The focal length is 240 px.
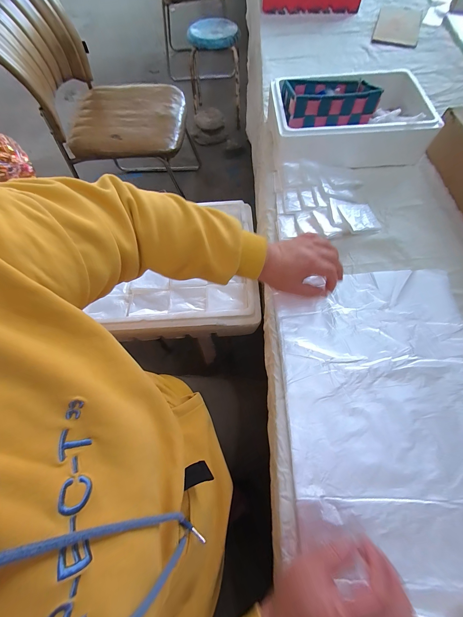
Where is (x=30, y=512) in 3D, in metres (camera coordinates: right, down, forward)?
(-0.115, 0.117, 0.138)

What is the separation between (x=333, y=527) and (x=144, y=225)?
44.6 centimetres

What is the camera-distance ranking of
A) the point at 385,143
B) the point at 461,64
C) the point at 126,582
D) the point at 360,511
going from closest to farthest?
the point at 126,582
the point at 360,511
the point at 385,143
the point at 461,64

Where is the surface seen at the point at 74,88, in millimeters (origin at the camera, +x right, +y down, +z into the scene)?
(-990, -1390, 1521)

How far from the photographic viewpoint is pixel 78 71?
0.906 metres

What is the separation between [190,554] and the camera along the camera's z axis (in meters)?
0.298

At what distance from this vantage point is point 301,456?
0.342 m

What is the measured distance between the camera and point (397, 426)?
1.157ft

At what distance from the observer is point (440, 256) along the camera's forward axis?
447 millimetres

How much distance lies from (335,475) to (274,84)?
2.478 ft

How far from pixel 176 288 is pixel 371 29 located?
38.98 inches

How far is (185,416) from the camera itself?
1.264 ft

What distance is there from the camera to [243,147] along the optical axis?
1342mm

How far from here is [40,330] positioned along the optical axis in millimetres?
176

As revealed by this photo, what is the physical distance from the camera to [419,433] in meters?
0.347

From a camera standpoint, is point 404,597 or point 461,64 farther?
point 461,64

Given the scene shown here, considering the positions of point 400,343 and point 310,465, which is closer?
point 310,465

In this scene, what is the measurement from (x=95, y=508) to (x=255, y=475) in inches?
18.70

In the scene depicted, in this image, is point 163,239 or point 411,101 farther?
point 411,101

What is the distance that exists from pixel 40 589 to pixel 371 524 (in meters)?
0.359

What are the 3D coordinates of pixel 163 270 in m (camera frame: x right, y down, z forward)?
(-0.097, -0.054, 0.345)

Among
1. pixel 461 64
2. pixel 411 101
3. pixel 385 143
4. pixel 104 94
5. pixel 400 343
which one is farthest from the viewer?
pixel 104 94

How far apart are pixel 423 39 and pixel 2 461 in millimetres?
1267
